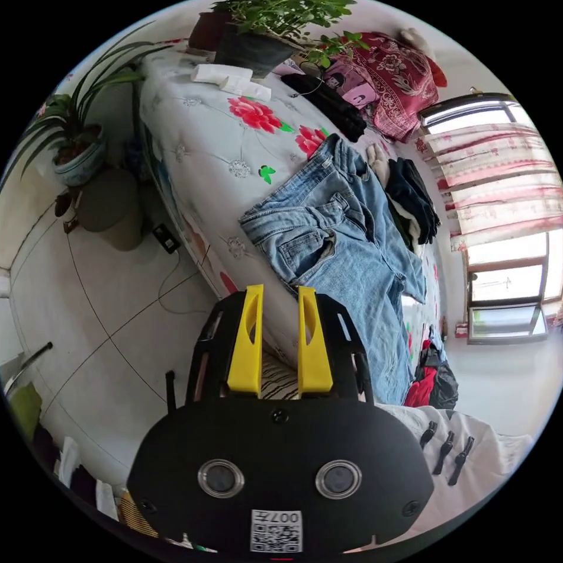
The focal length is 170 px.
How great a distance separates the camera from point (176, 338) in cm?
87.3

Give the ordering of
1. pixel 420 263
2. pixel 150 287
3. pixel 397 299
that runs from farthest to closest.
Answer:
pixel 150 287 > pixel 420 263 > pixel 397 299

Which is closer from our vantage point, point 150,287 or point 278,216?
point 278,216

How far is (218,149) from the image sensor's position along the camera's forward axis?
0.216 meters

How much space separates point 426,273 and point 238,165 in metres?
1.448

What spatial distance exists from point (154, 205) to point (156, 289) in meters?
0.560

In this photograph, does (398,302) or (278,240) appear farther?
(398,302)

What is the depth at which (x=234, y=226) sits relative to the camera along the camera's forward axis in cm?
24.0

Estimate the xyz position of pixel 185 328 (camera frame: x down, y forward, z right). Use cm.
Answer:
(28.6, 91.5, -60.0)

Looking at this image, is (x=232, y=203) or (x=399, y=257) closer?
(x=232, y=203)

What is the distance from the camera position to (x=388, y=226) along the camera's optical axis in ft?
1.716

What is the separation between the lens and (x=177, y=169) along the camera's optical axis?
0.792 ft

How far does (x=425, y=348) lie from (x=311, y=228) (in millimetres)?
1217

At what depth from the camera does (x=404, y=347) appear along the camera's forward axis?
555 millimetres

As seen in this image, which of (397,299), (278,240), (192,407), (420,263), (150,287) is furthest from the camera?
(150,287)

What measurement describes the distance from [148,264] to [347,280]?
3.565ft

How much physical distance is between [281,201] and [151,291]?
0.996m

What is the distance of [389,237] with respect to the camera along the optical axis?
51.4 centimetres

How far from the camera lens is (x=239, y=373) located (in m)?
0.064

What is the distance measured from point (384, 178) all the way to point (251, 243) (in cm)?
67.7

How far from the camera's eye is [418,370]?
2.465 ft

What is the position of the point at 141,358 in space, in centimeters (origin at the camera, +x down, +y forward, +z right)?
(45.8, 72.9, -86.0)

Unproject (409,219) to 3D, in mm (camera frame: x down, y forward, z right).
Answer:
(-296, 616, 599)
